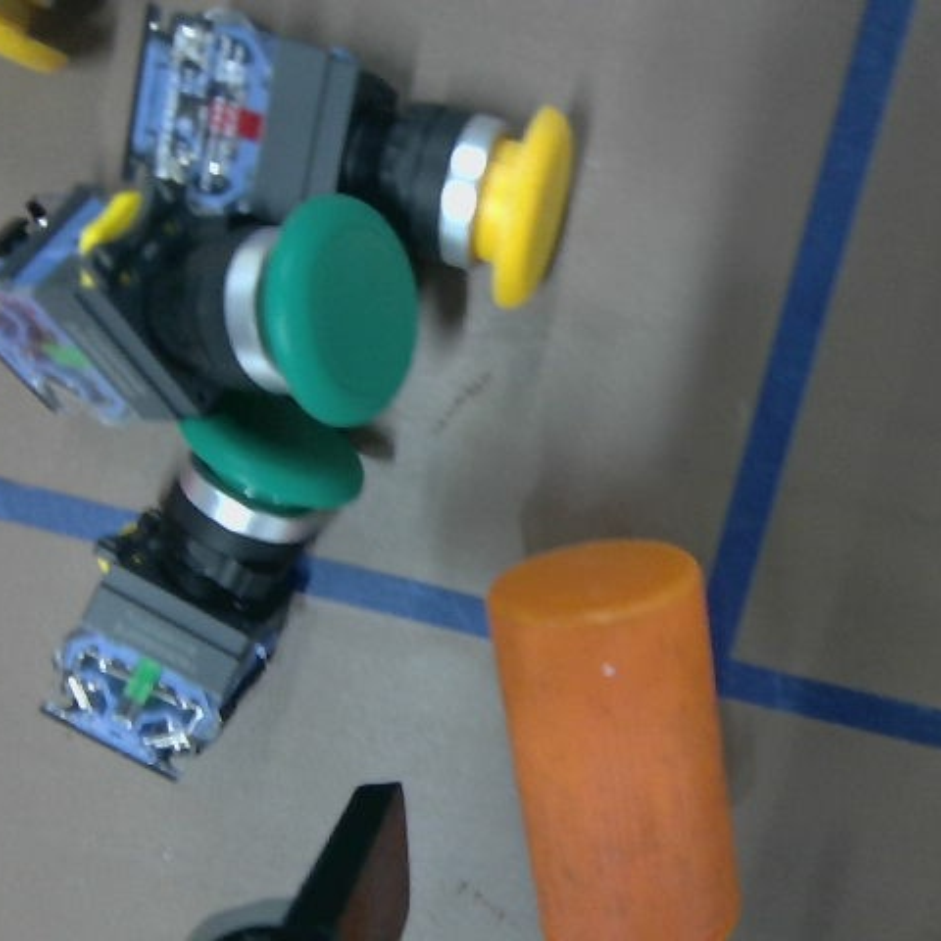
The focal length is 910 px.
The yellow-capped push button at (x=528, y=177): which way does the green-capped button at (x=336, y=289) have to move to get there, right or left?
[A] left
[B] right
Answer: B
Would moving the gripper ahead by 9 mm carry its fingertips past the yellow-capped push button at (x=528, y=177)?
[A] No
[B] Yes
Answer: A
